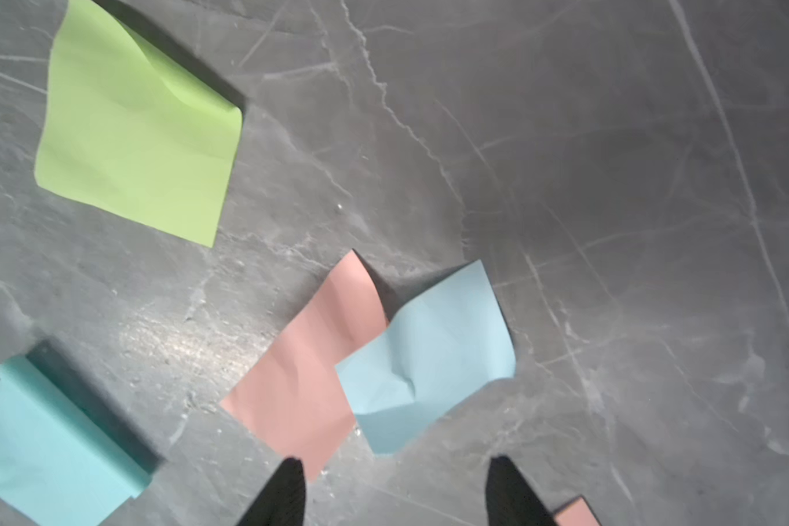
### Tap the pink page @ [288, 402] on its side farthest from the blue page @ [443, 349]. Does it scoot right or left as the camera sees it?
Right.

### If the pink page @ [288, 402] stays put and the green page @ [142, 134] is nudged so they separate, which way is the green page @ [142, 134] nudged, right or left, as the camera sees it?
Left.

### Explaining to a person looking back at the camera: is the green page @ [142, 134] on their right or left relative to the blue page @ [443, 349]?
Right.

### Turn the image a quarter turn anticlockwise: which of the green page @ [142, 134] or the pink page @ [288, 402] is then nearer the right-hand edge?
The pink page.

